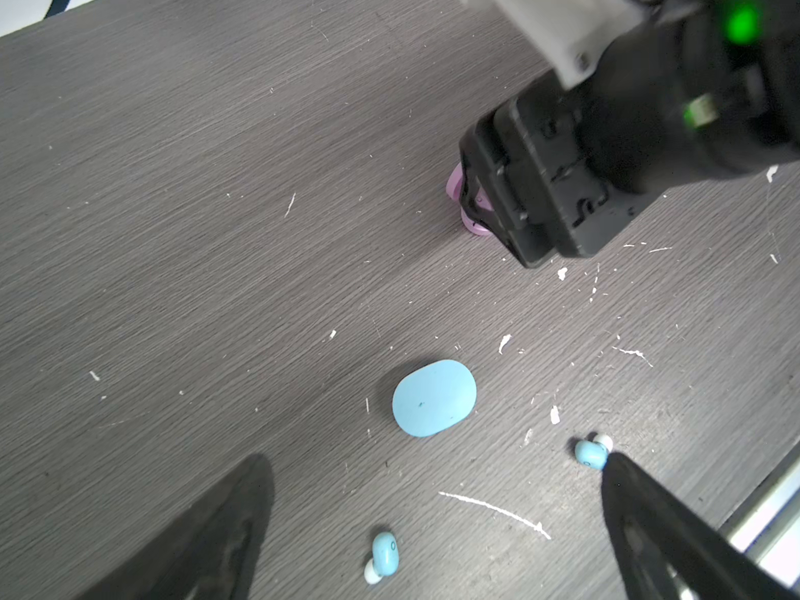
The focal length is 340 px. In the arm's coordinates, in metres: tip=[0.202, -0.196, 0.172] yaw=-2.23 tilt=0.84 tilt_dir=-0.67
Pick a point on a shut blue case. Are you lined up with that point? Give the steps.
Shut blue case: at (433, 397)
Where the gripper would land if lowered straight down: (426, 443)
Gap right in the picture ≈ 0.005 m
Gap up in the picture ≈ 0.028 m
Picture right, in the arm's axes = (cos(yaw), sin(yaw)) = (cos(-2.23), sin(-2.23)) = (-0.612, -0.790)
Picture up, in the arm's axes = (-sin(yaw), cos(yaw)) = (0.790, -0.612)
Move = gap right · picture right + gap up · picture up = 0.005 · (-0.612, -0.790) + 0.028 · (0.790, -0.612) = (0.019, -0.021) m
Goal = tip + move = (0.202, -0.196) + (0.019, -0.021) = (0.221, -0.217) m
Distance to move = √(0.019² + (-0.021)²) = 0.028 m
Lined up (within 0.02 m)? 0.028 ≥ 0.02, so no
